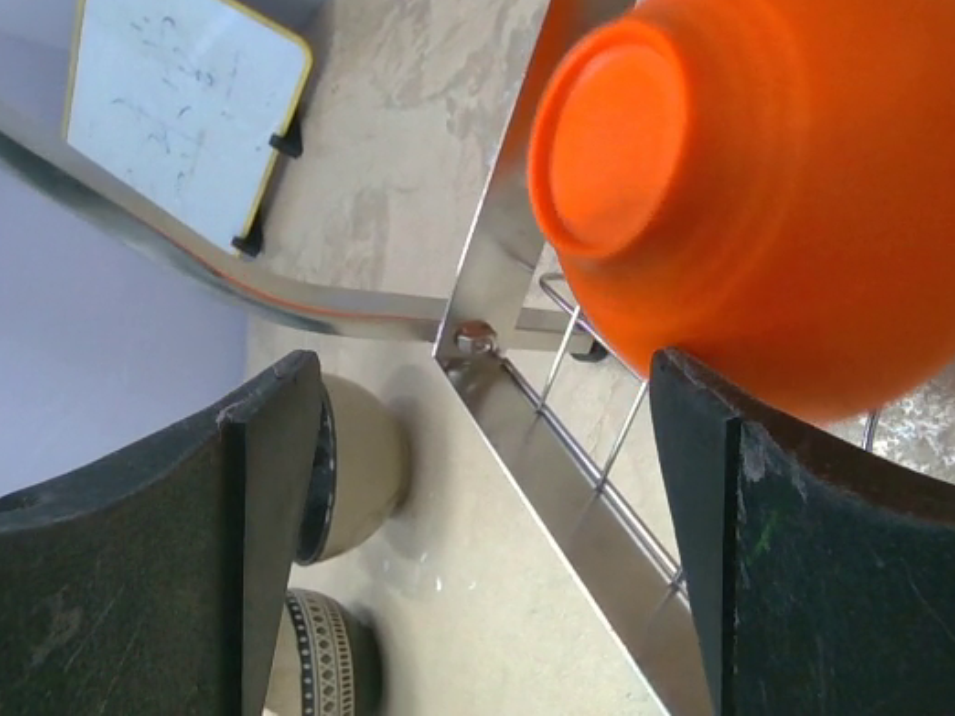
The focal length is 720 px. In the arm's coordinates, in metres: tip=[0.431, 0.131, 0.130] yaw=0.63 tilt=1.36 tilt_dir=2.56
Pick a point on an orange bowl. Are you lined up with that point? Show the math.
Orange bowl: pixel (789, 169)
Going straight down, the gripper lands at: (834, 393)
Gap right in the image ≈ 0.061 m, ignoring height (the point only appears left of the landing spot because of the viewpoint)
Gap up in the image ≈ 0.025 m
Image right, in the arm's axes = (cos(yaw), sin(yaw)) = (cos(0.63), sin(0.63)) = (0.808, 0.589)
Image up, in the arm's axes = (-sin(yaw), cos(yaw)) = (-0.589, 0.808)
Move = gap right * image right + gap up * image up = 0.061 * (0.808, 0.589) + 0.025 * (-0.589, 0.808) = (0.035, 0.056) m
Target = tip + move = (0.431, 0.131) + (0.035, 0.056) = (0.466, 0.187) m
Distance to move = sqrt(0.035^2 + 0.056^2) = 0.066 m
Lined up (within 0.02 m)? 0.066 >= 0.02, so no
